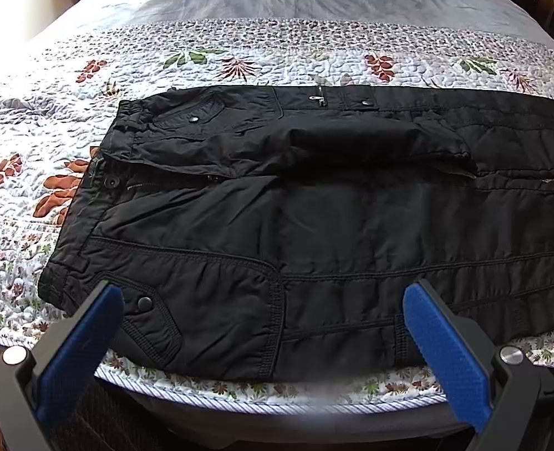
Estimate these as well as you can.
Prompt: At which pixel can you see a floral quilt, and how far away, in centimeters? If it isn't there, say 'missing'.
Response: (207, 59), 63.6 centimeters

